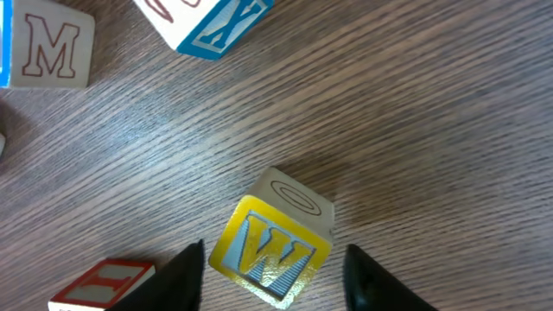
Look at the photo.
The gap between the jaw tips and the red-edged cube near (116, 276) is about eight centimetres.
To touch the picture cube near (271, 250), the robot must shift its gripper zero centimetres left, one centimetre up and one centimetre back.
